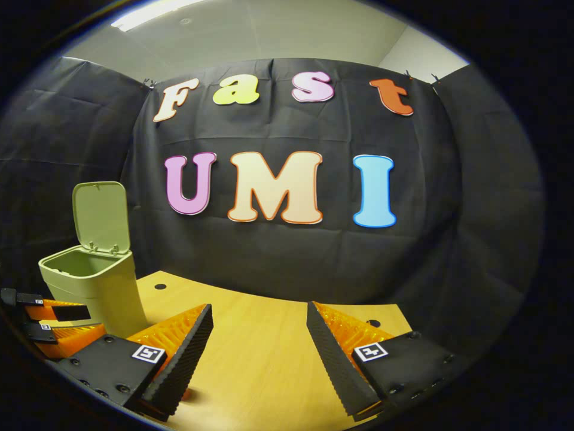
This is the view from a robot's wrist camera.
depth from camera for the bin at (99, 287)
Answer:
18.9 cm
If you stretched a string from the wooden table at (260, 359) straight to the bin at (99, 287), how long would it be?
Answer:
39.9 cm
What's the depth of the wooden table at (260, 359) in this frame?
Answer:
34.7 cm
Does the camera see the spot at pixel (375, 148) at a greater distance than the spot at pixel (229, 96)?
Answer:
nope
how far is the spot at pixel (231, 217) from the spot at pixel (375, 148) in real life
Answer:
61.9 cm
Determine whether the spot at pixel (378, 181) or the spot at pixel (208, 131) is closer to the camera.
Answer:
the spot at pixel (378, 181)
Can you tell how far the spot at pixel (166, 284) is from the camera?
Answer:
68.1 cm
